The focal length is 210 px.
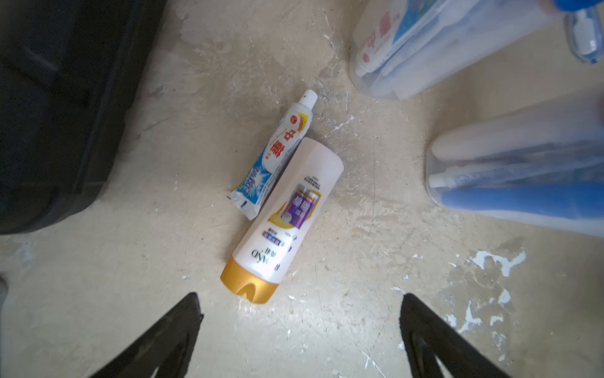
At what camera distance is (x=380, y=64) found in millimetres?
149

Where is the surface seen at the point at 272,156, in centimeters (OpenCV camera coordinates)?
(-2.1, -2.1, 15.7)

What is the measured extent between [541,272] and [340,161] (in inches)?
9.83

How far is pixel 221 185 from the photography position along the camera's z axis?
6.65 inches

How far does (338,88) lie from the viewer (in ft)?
0.597

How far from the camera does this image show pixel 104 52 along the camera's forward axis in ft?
0.372

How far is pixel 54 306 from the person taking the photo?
152mm

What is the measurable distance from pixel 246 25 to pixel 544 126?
20.2 cm

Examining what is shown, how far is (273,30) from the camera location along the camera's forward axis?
172 mm

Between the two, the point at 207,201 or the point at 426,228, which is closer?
the point at 207,201

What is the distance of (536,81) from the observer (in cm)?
21.5

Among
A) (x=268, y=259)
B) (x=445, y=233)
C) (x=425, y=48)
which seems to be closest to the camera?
(x=425, y=48)

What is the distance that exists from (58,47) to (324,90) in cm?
15.6

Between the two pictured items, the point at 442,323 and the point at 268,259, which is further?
the point at 268,259

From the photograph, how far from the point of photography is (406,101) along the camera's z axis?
0.632ft

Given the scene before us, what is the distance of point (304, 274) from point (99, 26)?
195mm

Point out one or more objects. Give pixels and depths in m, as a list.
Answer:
- white gold-capped bottle (288, 215): 0.154 m
- toothpaste tube (278, 150): 0.157 m

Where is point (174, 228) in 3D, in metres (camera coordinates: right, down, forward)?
(-0.097, 0.030, 0.164)
